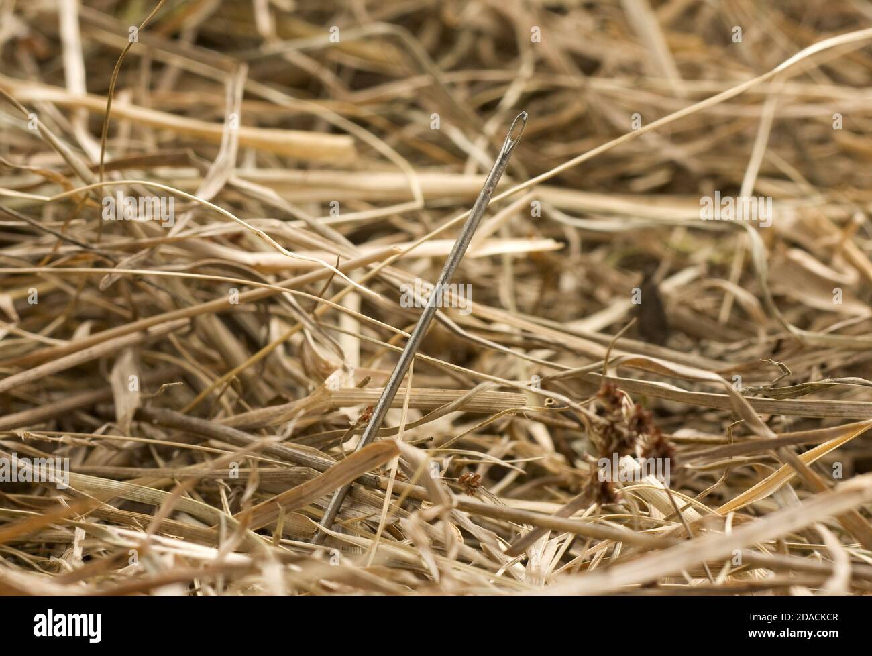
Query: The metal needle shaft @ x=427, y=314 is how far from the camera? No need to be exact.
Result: Looks like 0.13m.
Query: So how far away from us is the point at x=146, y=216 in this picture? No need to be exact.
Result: Looks like 0.17m.
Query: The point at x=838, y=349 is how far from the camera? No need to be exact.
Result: Somewhere near 0.16m.
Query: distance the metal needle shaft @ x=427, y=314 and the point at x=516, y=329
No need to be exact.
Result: roughly 0.04m
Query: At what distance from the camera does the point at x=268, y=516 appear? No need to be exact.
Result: 0.13m.
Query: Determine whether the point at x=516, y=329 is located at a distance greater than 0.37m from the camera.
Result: No
